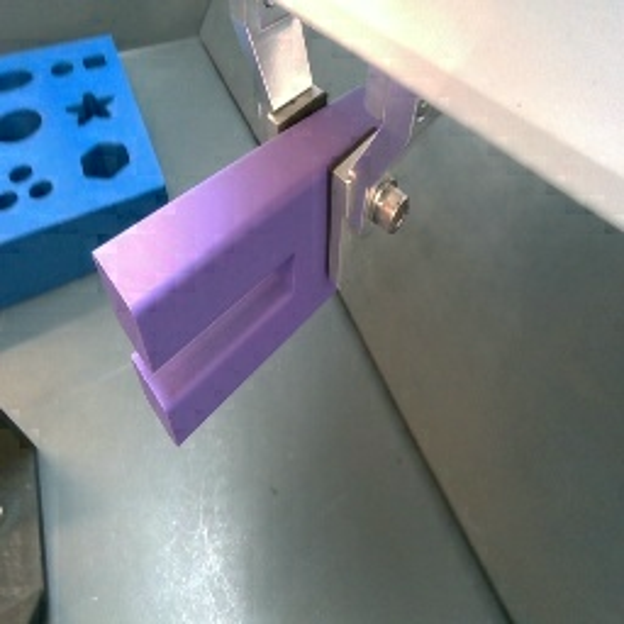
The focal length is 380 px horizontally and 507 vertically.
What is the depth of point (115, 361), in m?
0.303
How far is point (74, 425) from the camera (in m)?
0.277
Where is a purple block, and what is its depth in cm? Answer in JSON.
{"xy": [205, 286], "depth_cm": 10.3}
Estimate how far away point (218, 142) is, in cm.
44.4
